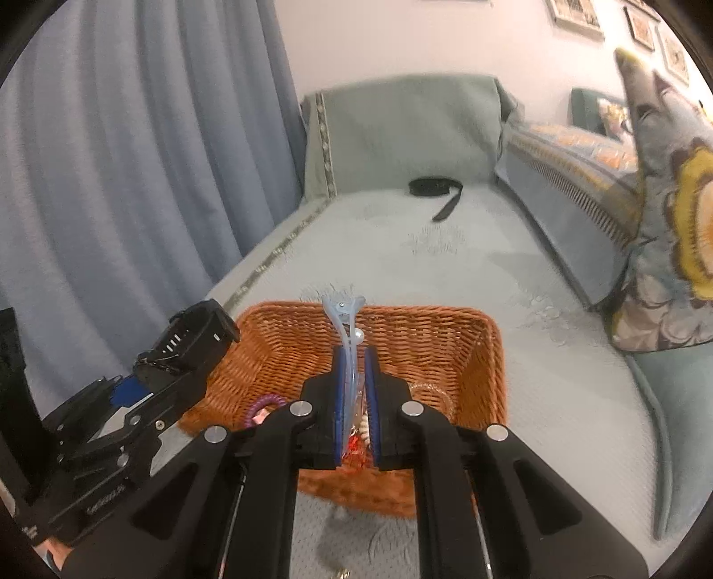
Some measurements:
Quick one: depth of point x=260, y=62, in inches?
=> 29.0 in
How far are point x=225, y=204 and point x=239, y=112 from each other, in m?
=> 0.319 m
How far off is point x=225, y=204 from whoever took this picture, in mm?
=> 725 mm
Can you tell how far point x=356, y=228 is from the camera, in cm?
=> 66.3 cm
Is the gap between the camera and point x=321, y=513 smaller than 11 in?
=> Yes
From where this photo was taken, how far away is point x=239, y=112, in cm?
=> 69.7 cm
